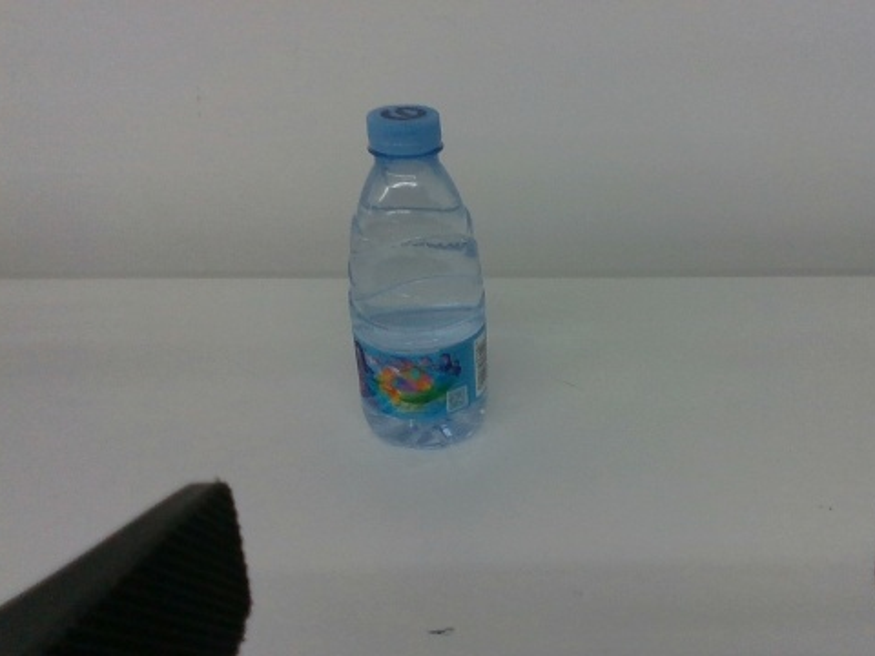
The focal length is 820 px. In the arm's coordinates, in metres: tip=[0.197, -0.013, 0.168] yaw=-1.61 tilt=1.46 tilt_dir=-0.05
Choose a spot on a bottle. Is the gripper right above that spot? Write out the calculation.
Bottle: at (414, 266)
Spot straight below the gripper: below the picture
Gap right in the picture ~ -0.056 m
Gap up in the picture ~ 0.245 m
Picture right, in the arm's axes = (cos(yaw), sin(yaw)) = (cos(-1.61), sin(-1.61)) = (-0.039, -0.999)
Picture up, in the arm's axes = (-sin(yaw), cos(yaw)) = (0.999, -0.039)
Move = gap right * picture right + gap up * picture up = -0.056 * (-0.039, -0.999) + 0.245 * (0.999, -0.039) = (0.247, 0.046) m
New position = tip + move = (0.197, -0.013) + (0.247, 0.046) = (0.444, 0.033) m
Distance to move = sqrt(0.247**2 + 0.046**2) = 0.251 m
Lined up (within 0.02 m)? 0.251 >= 0.02, so no
